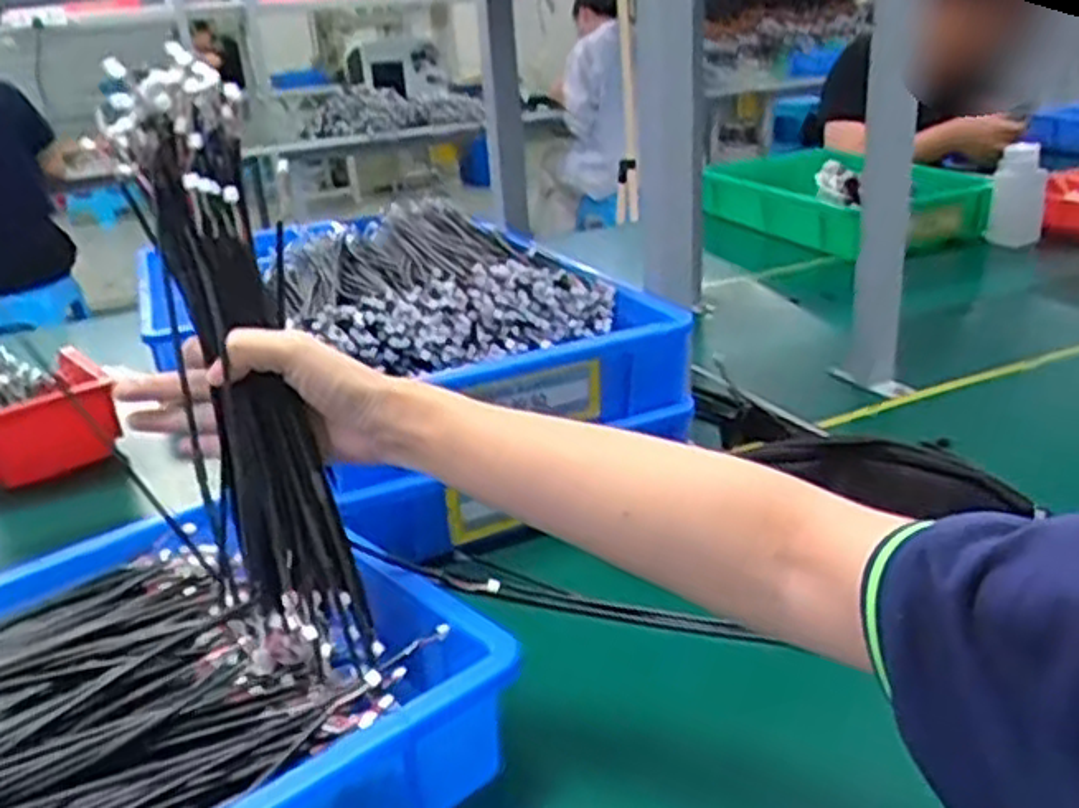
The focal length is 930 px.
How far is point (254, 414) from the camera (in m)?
0.438
